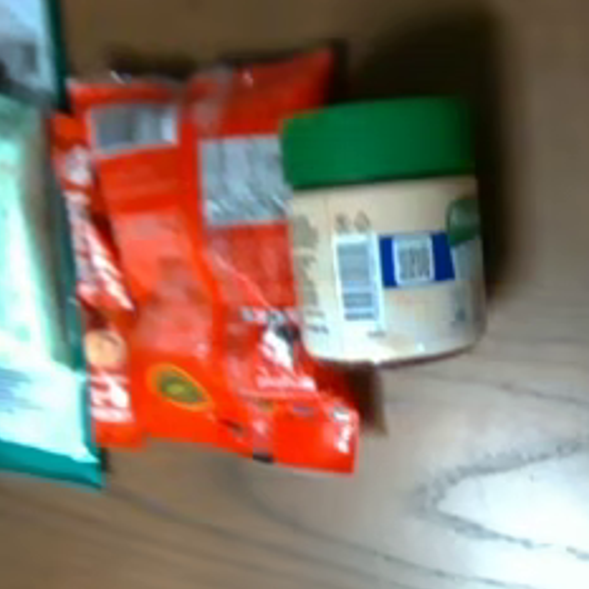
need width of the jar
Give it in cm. 6.2
